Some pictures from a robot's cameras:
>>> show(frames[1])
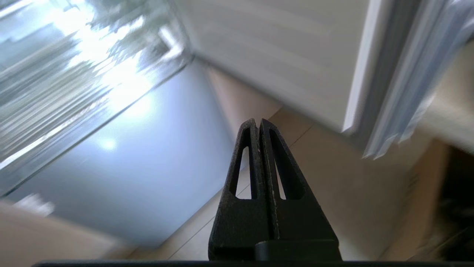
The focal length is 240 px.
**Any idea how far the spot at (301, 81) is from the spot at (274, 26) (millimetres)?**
80 mm

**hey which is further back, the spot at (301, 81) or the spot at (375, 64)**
the spot at (301, 81)

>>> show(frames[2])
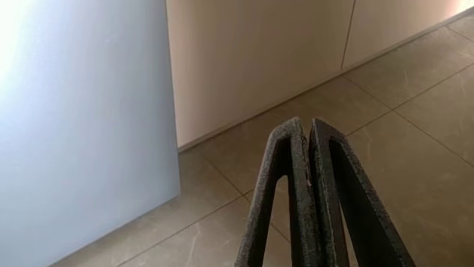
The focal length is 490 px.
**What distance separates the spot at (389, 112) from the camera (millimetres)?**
1474 mm

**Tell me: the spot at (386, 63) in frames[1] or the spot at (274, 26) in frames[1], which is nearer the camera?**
the spot at (386, 63) in frames[1]

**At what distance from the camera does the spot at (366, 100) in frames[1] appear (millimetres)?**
285 mm

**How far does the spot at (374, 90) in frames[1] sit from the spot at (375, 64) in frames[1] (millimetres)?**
35 mm

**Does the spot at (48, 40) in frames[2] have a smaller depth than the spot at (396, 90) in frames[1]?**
nope

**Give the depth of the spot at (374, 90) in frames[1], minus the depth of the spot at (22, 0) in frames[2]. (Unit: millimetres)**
-461 mm

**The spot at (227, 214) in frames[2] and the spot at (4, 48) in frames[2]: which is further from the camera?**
the spot at (227, 214) in frames[2]

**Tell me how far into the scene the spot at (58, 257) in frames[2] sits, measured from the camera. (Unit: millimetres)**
1068 mm

